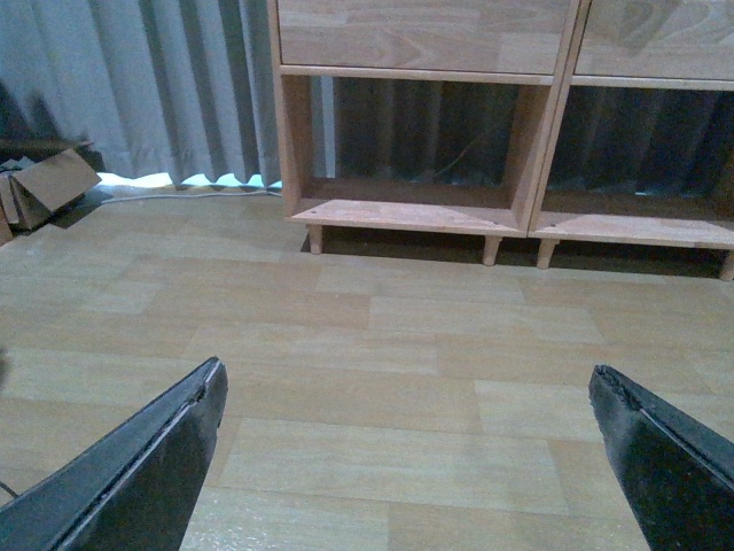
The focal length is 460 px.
Could you estimate how far point (485, 507) is from the camera? A rough figure will do.
Answer: 64 centimetres
Where along the depth axis is point (153, 288), counting from the camera? A rough figure will do.
Answer: 107 centimetres
What distance is point (662, 463) from the camera at? A rough figure will do.
Answer: 8 centimetres
Find the distance between point (132, 498) and the camera. A rough figure will do.
Answer: 7 centimetres
Guess how far point (241, 103) is from the lens. A rough figure will do.
Answer: 137 centimetres
What distance separates point (294, 299) from the camera? A rough figure will do.
Answer: 105 centimetres
Estimate how far point (662, 463) lies from point (294, 299) in the physical scene. A rough figure will do.
Answer: 99 centimetres
